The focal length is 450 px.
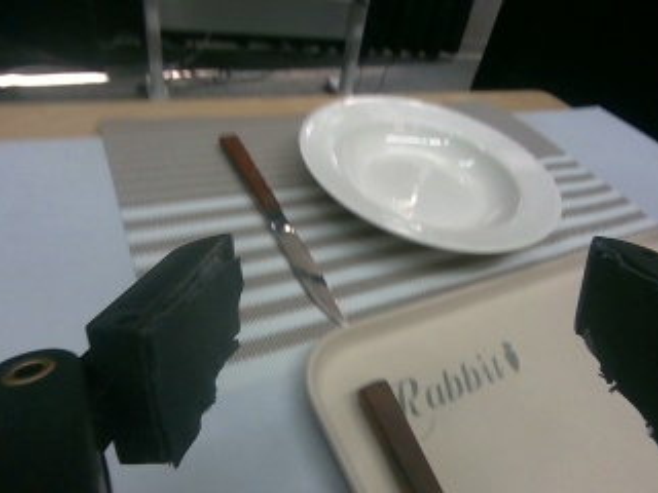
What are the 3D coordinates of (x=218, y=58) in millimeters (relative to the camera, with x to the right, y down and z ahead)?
(-486, -840, 2039)

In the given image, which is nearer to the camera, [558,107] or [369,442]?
[369,442]

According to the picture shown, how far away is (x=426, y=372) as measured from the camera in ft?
0.791

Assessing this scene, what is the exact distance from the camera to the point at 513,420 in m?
0.228

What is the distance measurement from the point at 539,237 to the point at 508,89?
1.302m

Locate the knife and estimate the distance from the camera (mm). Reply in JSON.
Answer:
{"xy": [282, 224], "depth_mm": 311}

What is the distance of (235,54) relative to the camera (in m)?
2.107

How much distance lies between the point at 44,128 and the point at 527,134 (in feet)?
1.583

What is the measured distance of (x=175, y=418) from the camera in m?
0.071

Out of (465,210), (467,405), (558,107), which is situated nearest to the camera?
(467,405)

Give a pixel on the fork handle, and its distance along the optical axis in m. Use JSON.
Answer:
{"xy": [399, 436], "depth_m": 0.203}

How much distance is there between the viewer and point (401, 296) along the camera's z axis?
0.931 ft

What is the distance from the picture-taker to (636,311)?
7.7 cm

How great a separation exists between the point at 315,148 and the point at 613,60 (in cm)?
103.2

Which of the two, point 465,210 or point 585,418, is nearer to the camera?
point 585,418

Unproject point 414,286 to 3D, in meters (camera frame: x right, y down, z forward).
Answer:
(0.057, 0.027, 0.293)

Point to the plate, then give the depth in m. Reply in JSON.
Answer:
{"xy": [430, 171], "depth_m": 0.392}

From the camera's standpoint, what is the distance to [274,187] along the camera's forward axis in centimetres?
34.7

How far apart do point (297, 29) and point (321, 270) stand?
166.9 centimetres

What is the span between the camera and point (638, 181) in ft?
1.539
